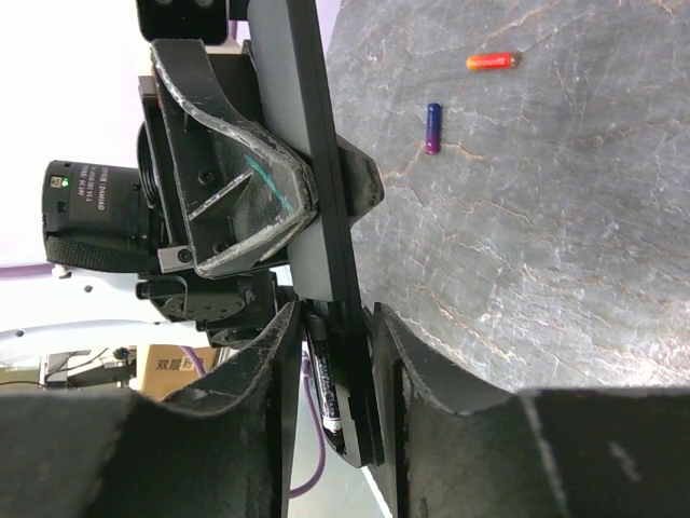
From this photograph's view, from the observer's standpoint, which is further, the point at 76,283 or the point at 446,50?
the point at 446,50

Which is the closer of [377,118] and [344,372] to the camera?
[344,372]

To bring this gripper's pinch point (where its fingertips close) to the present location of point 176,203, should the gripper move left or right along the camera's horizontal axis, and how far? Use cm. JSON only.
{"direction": "left", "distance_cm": 7.1}

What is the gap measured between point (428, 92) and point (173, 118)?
267mm

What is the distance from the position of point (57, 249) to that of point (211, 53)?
138 millimetres

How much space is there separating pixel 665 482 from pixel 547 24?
320mm

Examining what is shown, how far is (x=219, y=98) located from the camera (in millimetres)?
161

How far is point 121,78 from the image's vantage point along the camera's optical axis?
540 millimetres

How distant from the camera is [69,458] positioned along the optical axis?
31 mm

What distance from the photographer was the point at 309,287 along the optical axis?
0.438 feet

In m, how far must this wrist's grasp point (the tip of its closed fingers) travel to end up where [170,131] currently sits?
0.10

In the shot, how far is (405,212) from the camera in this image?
39.1 cm

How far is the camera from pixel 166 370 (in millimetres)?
889

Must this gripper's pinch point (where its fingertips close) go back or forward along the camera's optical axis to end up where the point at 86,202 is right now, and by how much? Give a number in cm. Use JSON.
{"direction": "forward", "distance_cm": 7.8}

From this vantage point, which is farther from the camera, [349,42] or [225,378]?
[349,42]

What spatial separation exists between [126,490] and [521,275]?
28.1cm

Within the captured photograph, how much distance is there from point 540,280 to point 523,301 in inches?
0.74

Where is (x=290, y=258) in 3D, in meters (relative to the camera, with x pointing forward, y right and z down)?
(0.143, -0.018, 0.000)

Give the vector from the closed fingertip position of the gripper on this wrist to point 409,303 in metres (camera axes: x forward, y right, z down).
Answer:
(0.228, 0.061, 0.021)

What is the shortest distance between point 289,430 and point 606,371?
20.2 cm

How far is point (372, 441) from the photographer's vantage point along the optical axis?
12.7 cm

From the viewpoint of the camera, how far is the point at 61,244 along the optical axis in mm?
229

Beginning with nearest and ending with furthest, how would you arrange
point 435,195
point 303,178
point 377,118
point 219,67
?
point 303,178 < point 219,67 < point 435,195 < point 377,118

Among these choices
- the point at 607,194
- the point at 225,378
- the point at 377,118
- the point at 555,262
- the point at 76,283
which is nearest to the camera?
the point at 225,378

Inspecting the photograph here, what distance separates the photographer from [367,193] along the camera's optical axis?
0.12m

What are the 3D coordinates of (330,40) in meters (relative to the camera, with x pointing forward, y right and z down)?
(0.564, -0.017, -0.295)

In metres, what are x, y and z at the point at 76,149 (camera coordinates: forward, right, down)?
(0.561, -0.359, -0.148)
